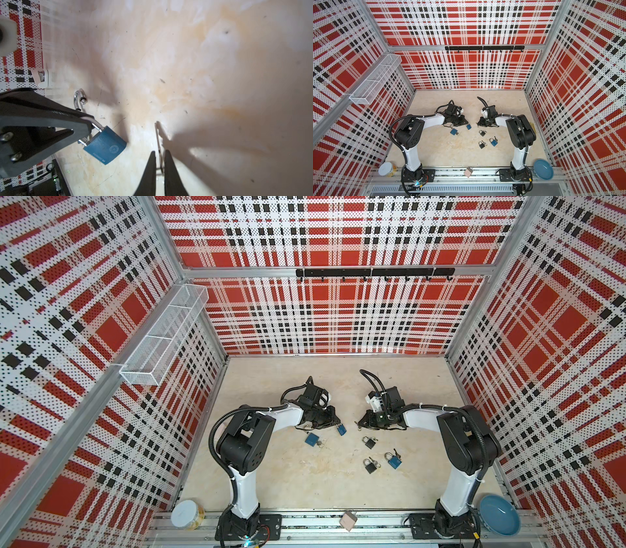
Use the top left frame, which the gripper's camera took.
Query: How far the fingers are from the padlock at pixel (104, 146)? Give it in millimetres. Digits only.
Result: 70
